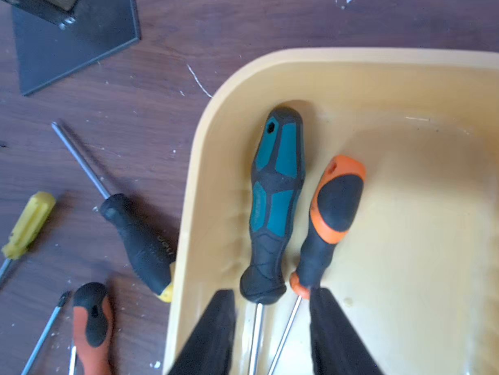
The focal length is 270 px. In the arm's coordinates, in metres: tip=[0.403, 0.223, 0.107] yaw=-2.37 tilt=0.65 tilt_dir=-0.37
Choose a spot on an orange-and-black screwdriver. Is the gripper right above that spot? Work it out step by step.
Orange-and-black screwdriver: at (338, 191)
Where the gripper would land: (296, 257)
Gap right in the image ≈ 0.024 m
Gap up in the image ≈ 0.036 m
Image right, in the arm's axes = (cos(yaw), sin(yaw)) = (cos(-2.37), sin(-2.37)) = (-0.717, -0.697)
Image up, in the arm's axes = (-sin(yaw), cos(yaw)) = (0.697, -0.717)
Move = gap right × image right + gap up × image up = 0.024 × (-0.717, -0.697) + 0.036 × (0.697, -0.717) = (0.008, -0.043) m
Goal = tip + move = (0.403, 0.223) + (0.008, -0.043) = (0.411, 0.180) m
Distance to move = √(0.008² + (-0.043)²) = 0.044 m
Lined up (within 0.02 m)? 0.044 ≥ 0.02, so no
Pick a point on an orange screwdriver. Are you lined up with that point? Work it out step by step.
Orange screwdriver: at (93, 315)
Where the gripper would land: (296, 257)
Gap right in the image ≈ -0.156 m
Gap up in the image ≈ -0.054 m
Image right, in the arm's axes = (cos(yaw), sin(yaw)) = (cos(-2.37), sin(-2.37)) = (-0.717, -0.697)
Image up, in the arm's axes = (-sin(yaw), cos(yaw)) = (0.697, -0.717)
Move = gap right × image right + gap up × image up = -0.156 × (-0.717, -0.697) + (-0.054) × (0.697, -0.717) = (0.074, 0.147) m
Goal = tip + move = (0.403, 0.223) + (0.074, 0.147) = (0.477, 0.370) m
Distance to move = √(0.074² + 0.147²) = 0.165 m
Lined up (within 0.02 m)? 0.165 ≥ 0.02, so no
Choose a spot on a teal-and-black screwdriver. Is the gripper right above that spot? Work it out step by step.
Teal-and-black screwdriver: at (278, 162)
Where the gripper would land: (296, 257)
Gap right in the image ≈ -0.007 m
Gap up in the image ≈ 0.050 m
Image right, in the arm's axes = (cos(yaw), sin(yaw)) = (cos(-2.37), sin(-2.37)) = (-0.717, -0.697)
Image up, in the arm's axes = (-sin(yaw), cos(yaw)) = (0.697, -0.717)
Move = gap right × image right + gap up × image up = -0.007 × (-0.717, -0.697) + 0.050 × (0.697, -0.717) = (0.040, -0.031) m
Goal = tip + move = (0.403, 0.223) + (0.040, -0.031) = (0.443, 0.192) m
Distance to move = √(0.040² + (-0.031)²) = 0.051 m
Lined up (within 0.02 m)? 0.051 ≥ 0.02, so no
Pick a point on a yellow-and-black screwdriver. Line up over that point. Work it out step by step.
Yellow-and-black screwdriver: at (39, 206)
Where the gripper would land: (296, 257)
Gap right in the image ≈ -0.224 m
Gap up in the image ≈ 0.019 m
Image right, in the arm's axes = (cos(yaw), sin(yaw)) = (cos(-2.37), sin(-2.37)) = (-0.717, -0.697)
Image up, in the arm's axes = (-sin(yaw), cos(yaw)) = (0.697, -0.717)
Move = gap right × image right + gap up × image up = -0.224 × (-0.717, -0.697) + 0.019 × (0.697, -0.717) = (0.174, 0.143) m
Goal = tip + move = (0.403, 0.223) + (0.174, 0.143) = (0.577, 0.366) m
Distance to move = √(0.174² + 0.143²) = 0.225 m
Already lined up (within 0.02 m)? 0.225 ≥ 0.02, so no
